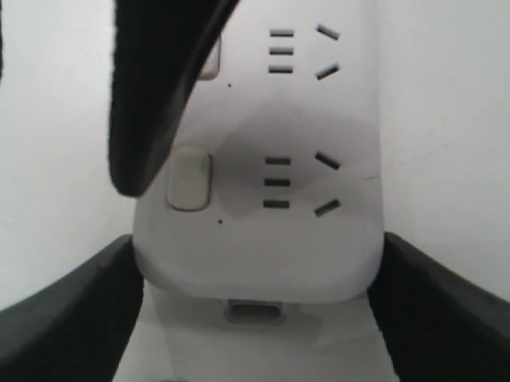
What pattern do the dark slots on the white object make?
They form repeated groups of three short parallel slots beside two slanted ones.
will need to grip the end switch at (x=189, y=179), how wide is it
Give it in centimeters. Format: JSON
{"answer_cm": 1}
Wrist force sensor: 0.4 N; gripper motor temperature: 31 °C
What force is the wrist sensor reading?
0.4 N
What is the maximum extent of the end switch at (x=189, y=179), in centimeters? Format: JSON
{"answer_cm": 2}
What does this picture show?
It shows a close-up of a white power strip with dark gripper parts around it.
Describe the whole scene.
A white power strip with a rounded end lies on a pale surface, with dark socket slots and light-coloured switches on its face. Dark gripper parts reach in from the top left and both lower corners. The picture is slightly blurry.
